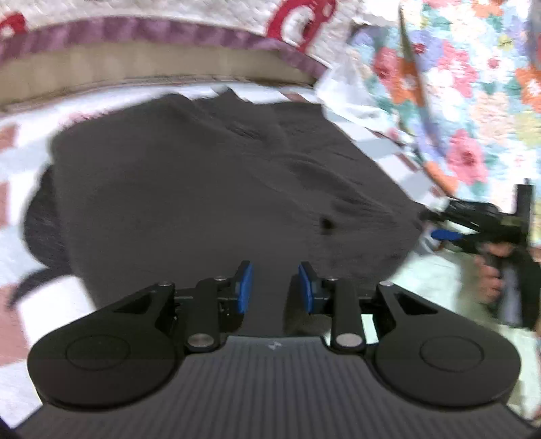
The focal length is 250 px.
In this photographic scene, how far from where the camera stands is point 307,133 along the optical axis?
1.450ft

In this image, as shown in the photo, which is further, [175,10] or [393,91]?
[393,91]

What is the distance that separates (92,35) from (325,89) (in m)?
0.591

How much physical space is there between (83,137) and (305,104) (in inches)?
17.57

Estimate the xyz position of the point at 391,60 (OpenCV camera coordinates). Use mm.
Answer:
(359, -455, 606)

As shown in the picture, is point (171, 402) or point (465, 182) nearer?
point (171, 402)

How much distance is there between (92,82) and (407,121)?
2.644 ft

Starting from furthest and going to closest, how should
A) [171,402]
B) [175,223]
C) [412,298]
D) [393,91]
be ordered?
1. [393,91]
2. [175,223]
3. [412,298]
4. [171,402]

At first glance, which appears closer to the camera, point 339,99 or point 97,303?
point 97,303

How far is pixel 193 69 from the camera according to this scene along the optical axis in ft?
1.440

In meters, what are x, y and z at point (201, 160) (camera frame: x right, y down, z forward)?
(-0.083, -0.057, 0.280)

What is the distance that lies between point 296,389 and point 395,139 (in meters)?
0.748

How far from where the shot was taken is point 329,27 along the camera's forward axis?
0.519 meters

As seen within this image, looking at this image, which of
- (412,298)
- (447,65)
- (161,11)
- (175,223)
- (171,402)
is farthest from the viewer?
(447,65)

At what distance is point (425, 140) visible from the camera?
631mm

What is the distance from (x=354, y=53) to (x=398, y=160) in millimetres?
326

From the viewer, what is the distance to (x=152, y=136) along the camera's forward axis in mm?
266

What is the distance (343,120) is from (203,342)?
25.06 inches

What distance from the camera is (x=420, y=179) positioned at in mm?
573

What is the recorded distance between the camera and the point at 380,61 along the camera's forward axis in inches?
23.60

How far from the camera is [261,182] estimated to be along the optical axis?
0.294 meters

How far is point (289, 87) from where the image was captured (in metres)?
0.614

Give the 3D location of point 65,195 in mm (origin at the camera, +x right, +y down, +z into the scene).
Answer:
(-206, -15, 188)
